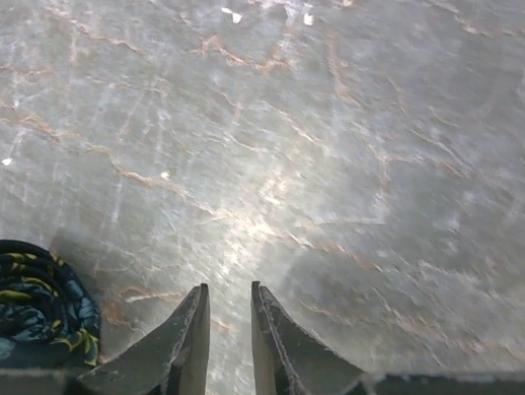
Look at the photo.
Q1. how much further does the gripper need to advance to be level with the patterned cloth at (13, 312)
Tell me briefly.
A1. About 2.3 centimetres, forward only.

Q2. Lateral shift needed to align the end effector with the patterned cloth? Tell me briefly.
A2. Just about 10.1 centimetres to the left.

